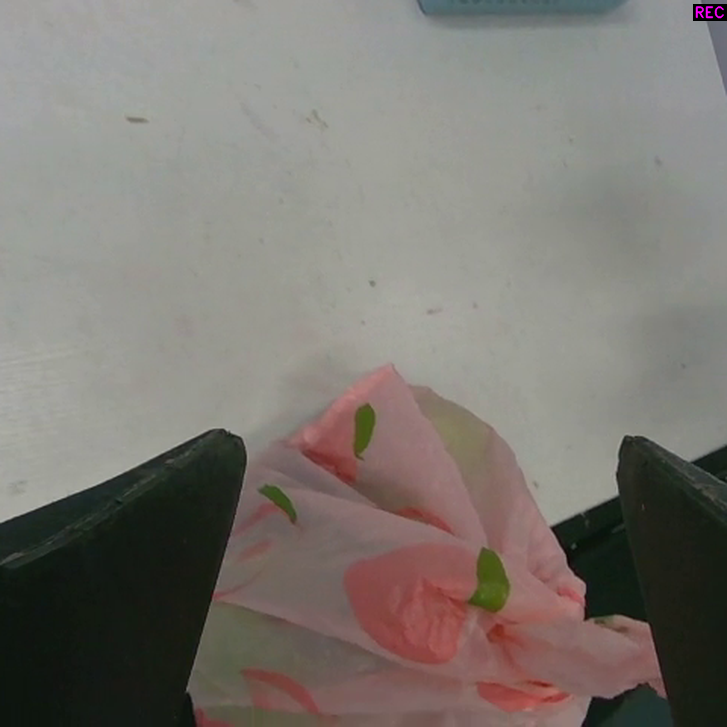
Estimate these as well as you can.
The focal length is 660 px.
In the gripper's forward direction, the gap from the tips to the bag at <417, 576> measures 1 in.
